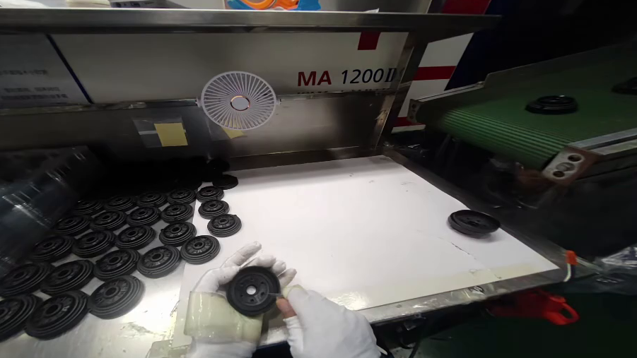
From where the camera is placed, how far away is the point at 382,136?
2.546ft

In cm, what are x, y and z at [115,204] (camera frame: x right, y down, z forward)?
(-43.5, 7.4, 40.5)

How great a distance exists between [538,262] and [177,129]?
2.625 ft

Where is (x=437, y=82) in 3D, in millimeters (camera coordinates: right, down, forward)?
(408, -454, 869)

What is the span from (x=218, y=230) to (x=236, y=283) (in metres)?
0.157

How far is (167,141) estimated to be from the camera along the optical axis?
1.764 ft

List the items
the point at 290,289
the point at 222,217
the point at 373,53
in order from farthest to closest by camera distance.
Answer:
the point at 373,53
the point at 222,217
the point at 290,289

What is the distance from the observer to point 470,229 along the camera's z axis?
0.457m

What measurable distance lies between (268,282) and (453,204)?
0.440 meters

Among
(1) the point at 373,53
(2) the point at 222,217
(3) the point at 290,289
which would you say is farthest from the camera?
(1) the point at 373,53

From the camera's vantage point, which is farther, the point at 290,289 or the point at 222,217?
the point at 222,217

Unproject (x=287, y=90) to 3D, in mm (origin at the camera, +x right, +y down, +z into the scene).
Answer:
(-92, -342, 631)

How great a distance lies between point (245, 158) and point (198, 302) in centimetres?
60.9

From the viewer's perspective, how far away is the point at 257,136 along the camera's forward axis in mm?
627

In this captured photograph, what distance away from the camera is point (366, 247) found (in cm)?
40.4

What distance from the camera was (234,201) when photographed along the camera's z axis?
0.473 m

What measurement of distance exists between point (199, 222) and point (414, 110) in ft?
2.072

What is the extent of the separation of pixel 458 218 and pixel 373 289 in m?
0.249

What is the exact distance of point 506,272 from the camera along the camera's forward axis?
15.80 inches

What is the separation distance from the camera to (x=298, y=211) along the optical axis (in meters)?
0.465

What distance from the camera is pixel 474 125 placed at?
0.503 metres
